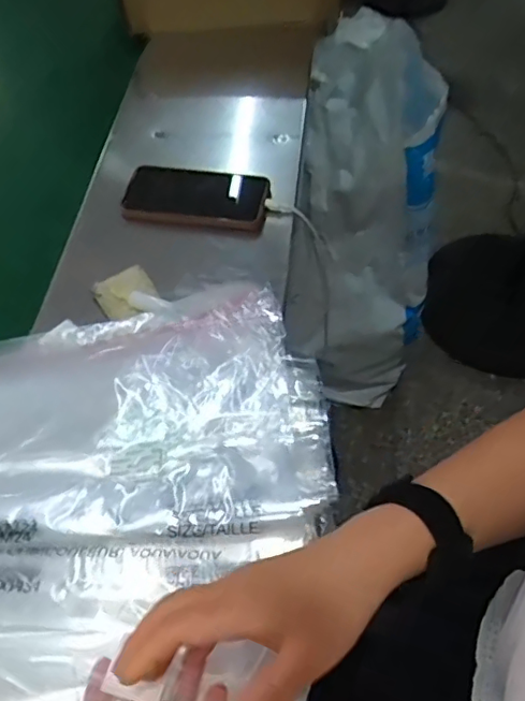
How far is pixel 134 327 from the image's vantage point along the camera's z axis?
0.550 meters

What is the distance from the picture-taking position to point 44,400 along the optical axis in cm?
49.7

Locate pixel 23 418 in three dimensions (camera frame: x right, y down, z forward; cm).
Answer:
(-19.1, 5.4, 48.5)

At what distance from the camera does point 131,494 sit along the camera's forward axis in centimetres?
43.7

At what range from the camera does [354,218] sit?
38.77 inches

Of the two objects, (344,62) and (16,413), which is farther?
(344,62)

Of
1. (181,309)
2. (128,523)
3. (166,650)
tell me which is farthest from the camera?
(181,309)

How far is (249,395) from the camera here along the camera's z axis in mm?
482

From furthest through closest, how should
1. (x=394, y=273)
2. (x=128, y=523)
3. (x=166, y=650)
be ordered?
(x=394, y=273) → (x=128, y=523) → (x=166, y=650)

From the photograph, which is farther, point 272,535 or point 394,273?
point 394,273

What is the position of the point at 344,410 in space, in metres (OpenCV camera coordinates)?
(0.175, 0.129, 1.288)

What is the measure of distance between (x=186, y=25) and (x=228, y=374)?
0.975 metres

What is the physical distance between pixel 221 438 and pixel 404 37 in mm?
815

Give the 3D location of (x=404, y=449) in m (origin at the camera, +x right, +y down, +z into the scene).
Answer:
(0.294, 0.205, 1.249)

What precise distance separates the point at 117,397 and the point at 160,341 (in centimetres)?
6.5

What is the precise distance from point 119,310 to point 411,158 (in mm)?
505

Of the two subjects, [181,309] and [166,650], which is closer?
[166,650]

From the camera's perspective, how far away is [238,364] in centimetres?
49.6

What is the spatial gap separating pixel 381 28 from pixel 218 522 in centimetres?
84.8

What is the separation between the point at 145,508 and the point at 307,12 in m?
0.911

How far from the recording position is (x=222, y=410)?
47.4cm

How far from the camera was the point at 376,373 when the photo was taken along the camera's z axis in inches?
49.40

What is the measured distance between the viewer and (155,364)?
50.7cm
